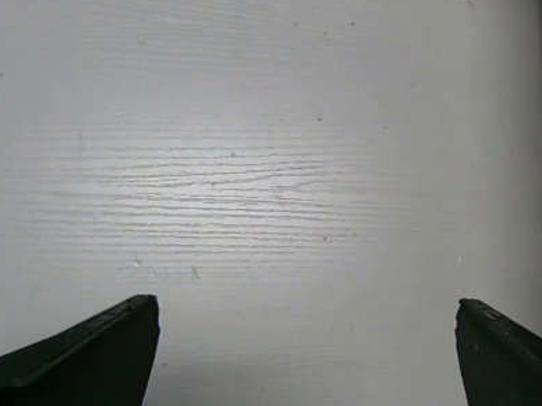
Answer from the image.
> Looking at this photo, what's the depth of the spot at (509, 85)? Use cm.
36.2
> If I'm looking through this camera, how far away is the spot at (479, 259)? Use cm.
34.0
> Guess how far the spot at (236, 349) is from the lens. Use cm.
30.2
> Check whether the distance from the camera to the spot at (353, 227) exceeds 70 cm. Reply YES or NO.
NO
